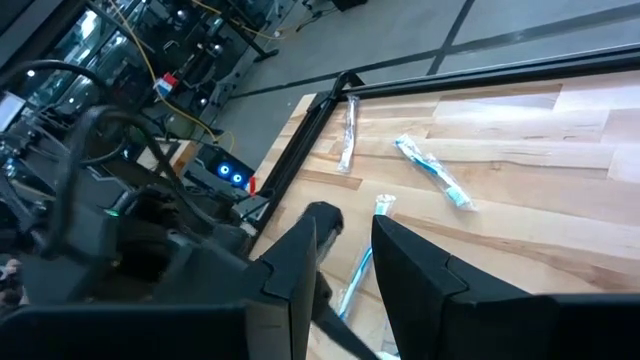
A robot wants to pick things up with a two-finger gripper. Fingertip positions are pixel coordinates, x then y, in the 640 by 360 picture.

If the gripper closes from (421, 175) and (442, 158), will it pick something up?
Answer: Yes

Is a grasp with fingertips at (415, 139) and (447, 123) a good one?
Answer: No

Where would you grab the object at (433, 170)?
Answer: [[427, 181], [449, 162]]

